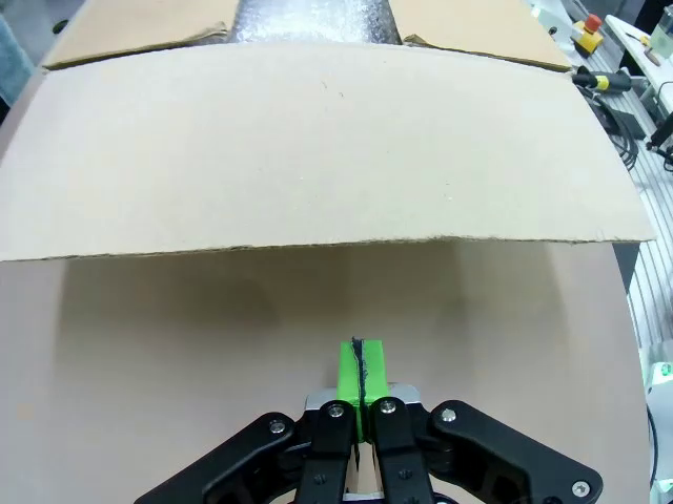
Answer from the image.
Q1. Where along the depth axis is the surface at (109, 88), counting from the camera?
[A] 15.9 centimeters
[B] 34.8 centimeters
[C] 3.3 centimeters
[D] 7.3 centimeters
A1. [A]

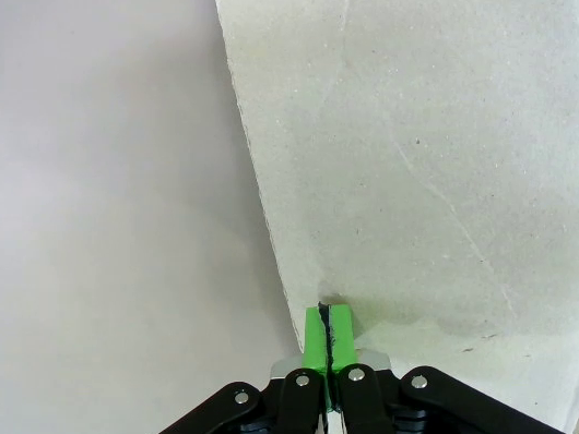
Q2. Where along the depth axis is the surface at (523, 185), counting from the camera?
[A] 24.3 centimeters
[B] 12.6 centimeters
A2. [B]

